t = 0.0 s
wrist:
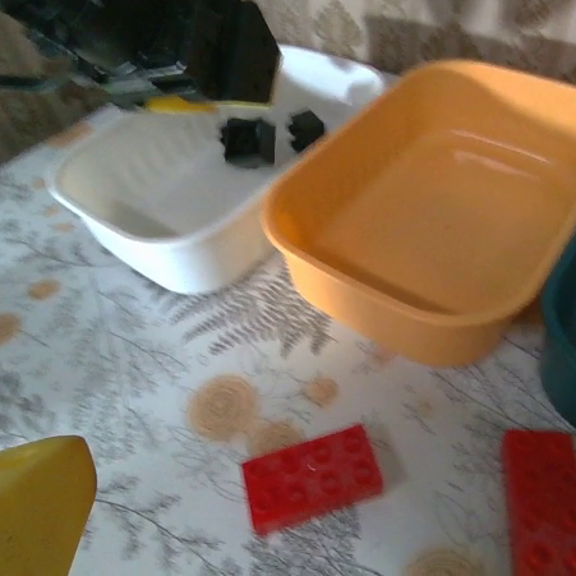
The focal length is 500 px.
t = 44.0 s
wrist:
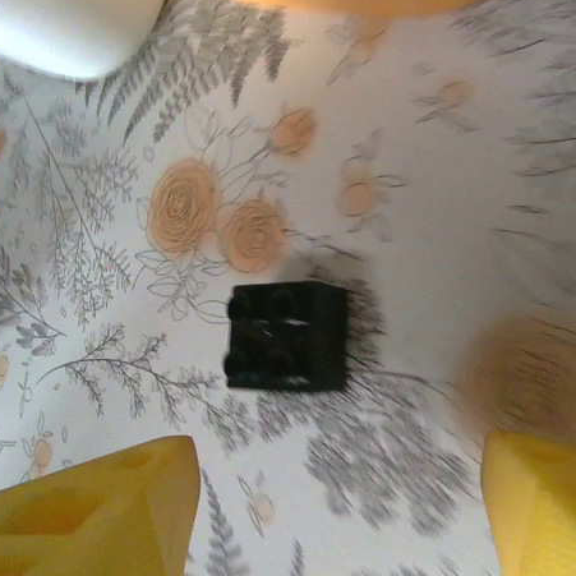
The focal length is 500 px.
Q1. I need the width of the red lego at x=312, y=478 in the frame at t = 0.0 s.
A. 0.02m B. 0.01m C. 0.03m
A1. C. 0.03m

